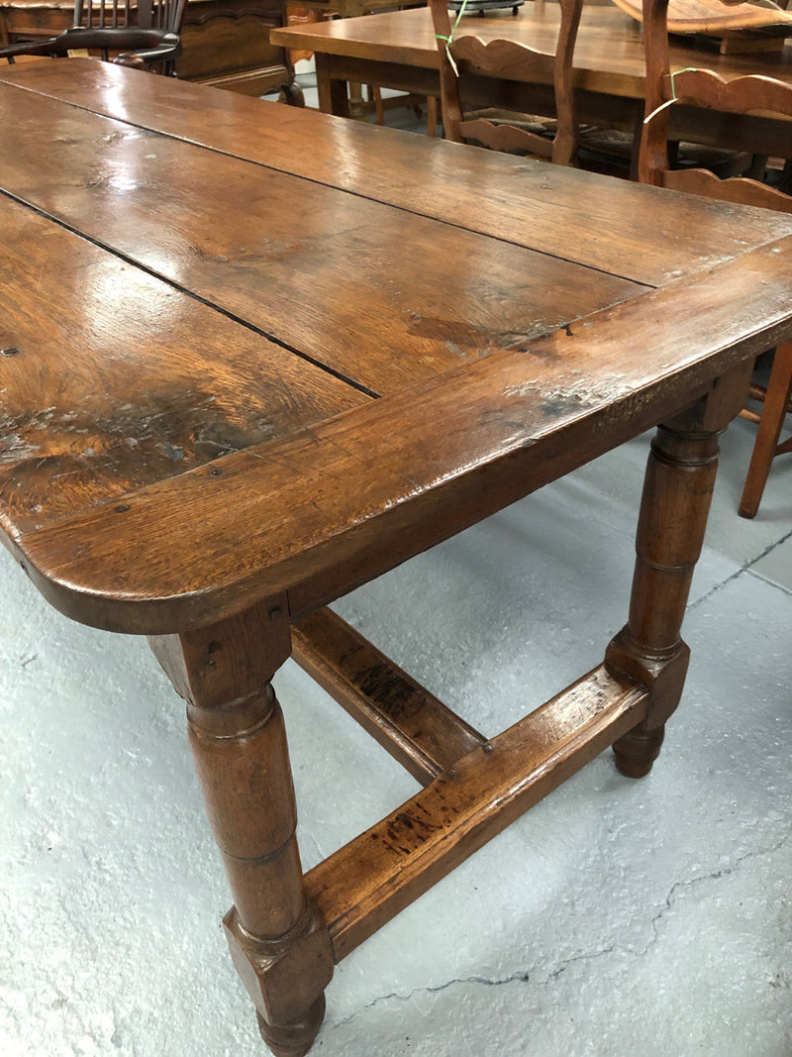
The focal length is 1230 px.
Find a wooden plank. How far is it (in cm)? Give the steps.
Pixel: (467, 805)
Edges: (325, 916), (635, 685)
Size in the image = sqrt((635 - 325)**2 + (916 - 685)**2) = 387 px
True size ~ 52.0 cm
Distance = focal length * true size / size in the image = 1230 * 52.0 / 387 = 165.3 cm
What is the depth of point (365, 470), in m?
1.205
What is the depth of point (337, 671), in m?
1.863
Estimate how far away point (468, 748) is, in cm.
173.2
